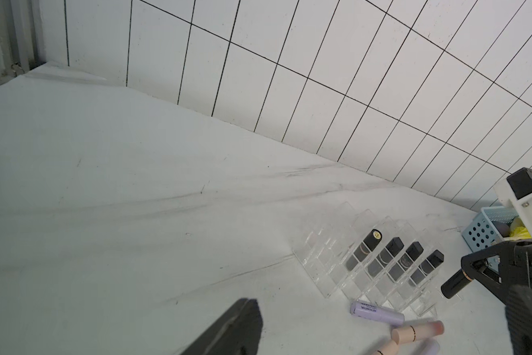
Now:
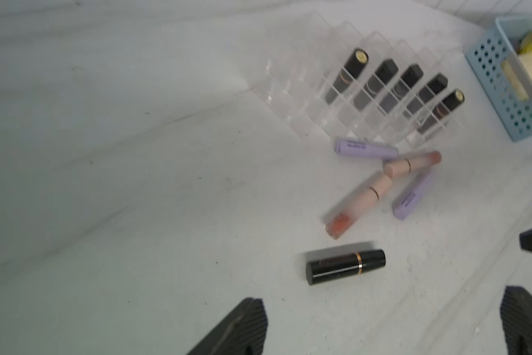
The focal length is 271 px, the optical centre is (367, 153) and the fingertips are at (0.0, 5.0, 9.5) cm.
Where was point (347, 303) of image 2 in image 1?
out of view
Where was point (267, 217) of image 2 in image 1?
out of view
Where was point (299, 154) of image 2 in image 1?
[321, 312]
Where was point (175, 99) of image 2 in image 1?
[241, 259]
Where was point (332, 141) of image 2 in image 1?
[349, 302]
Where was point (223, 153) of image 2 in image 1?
[264, 305]
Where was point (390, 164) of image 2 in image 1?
[397, 330]
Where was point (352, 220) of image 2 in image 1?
out of view
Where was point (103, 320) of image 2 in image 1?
out of view
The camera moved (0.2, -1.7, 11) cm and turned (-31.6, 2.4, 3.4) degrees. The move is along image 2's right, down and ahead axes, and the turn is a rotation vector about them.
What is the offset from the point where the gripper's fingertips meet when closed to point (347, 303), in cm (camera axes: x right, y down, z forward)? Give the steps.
In image 1: out of view, so can't triangulate
Depth ≈ 26.4 cm
Right of the camera ≈ -2.0 cm
Down from the camera ≈ 13.7 cm
From the fingertips = (right, down, depth) - fingertips = (-2.0, 13.7, 26.4) - (0.0, 5.0, 9.5) = (-2.0, 8.7, 16.9) cm
Between the fingers? no
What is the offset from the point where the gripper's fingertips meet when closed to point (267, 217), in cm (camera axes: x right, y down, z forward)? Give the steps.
In image 1: out of view, so can't triangulate
Depth ≈ 25.4 cm
Right of the camera ≈ -9.4 cm
Down from the camera ≈ 5.6 cm
From the fingertips = (right, down, depth) - fingertips = (-9.4, 5.6, 25.4) - (0.0, 5.0, 9.5) = (-9.4, 0.6, 15.9) cm
Between the fingers? no
